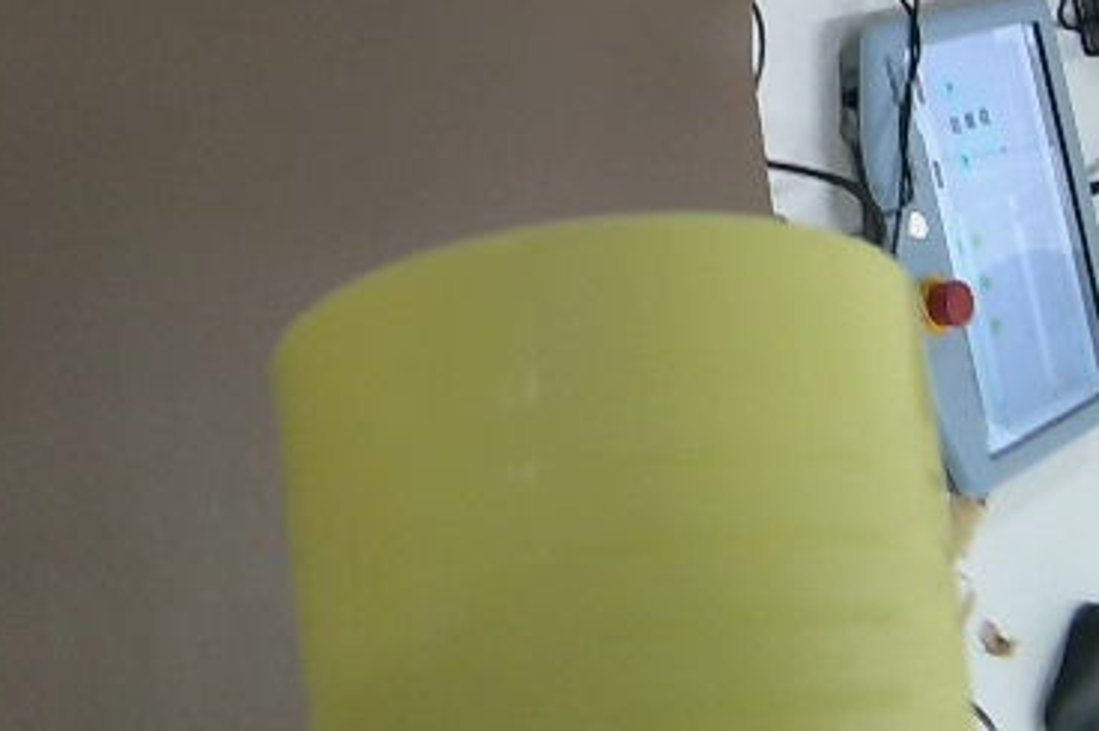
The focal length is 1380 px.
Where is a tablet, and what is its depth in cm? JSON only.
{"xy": [992, 213], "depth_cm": 88.7}
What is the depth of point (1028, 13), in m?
0.944
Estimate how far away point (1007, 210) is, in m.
0.897
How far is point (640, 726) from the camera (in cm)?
12.4
